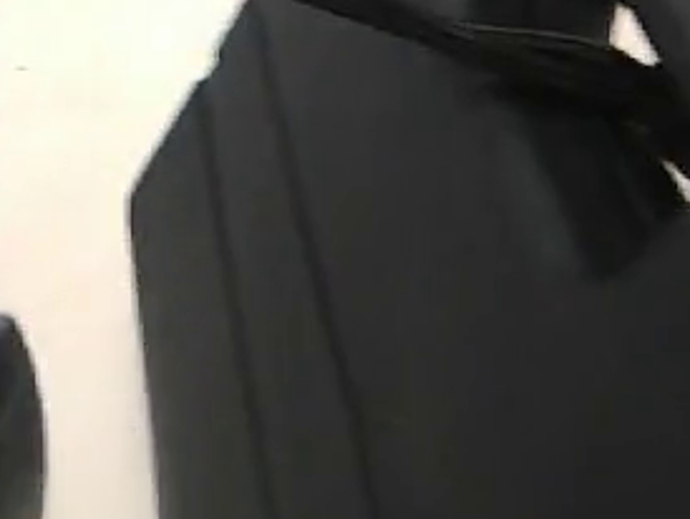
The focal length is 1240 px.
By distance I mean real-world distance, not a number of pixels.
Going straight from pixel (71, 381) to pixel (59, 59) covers 0.174 m.
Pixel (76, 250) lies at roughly 0.489 m from the camera.
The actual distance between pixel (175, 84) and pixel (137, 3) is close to 0.063 m.
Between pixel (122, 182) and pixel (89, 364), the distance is 0.082 m.
